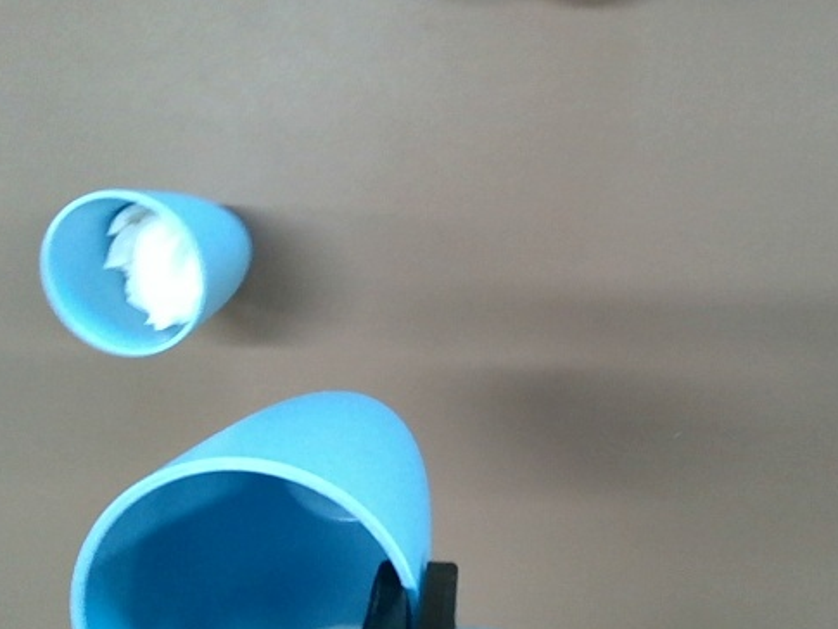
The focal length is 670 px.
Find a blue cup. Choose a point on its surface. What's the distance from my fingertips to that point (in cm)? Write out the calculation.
Where the fingertips would meet: pixel (421, 603), depth ~ 16.4 cm
Blue cup: pixel (87, 296), depth ~ 35.0 cm
Ahead = object depth - fingertip depth = 35.0 - 16.4 = 18.6 cm
Right of the fingertips ~ -18.8 cm
Down from the fingertips ~ -9.3 cm
Total distance = sqrt(ahead**2 + right**2 + down**2) = sqrt(18.6**2 + (-18.8)**2 + (-9.3)**2) = 28.0 cm
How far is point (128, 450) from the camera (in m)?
0.458
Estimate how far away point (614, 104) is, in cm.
38.5
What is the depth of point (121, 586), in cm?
14.8
